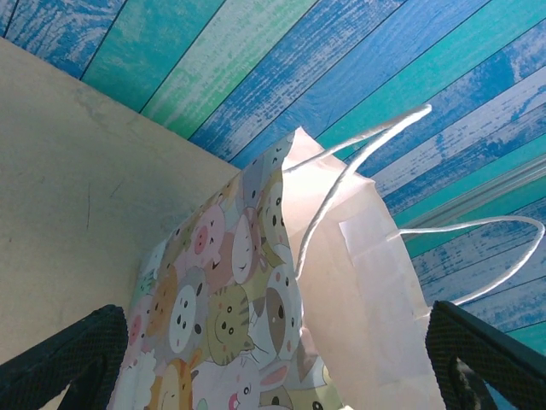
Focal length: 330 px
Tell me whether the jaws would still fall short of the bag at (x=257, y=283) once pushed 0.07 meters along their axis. Yes
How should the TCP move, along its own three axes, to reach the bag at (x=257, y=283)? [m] It's 0.012 meters to the left, 0.064 meters down and 0.093 meters forward.
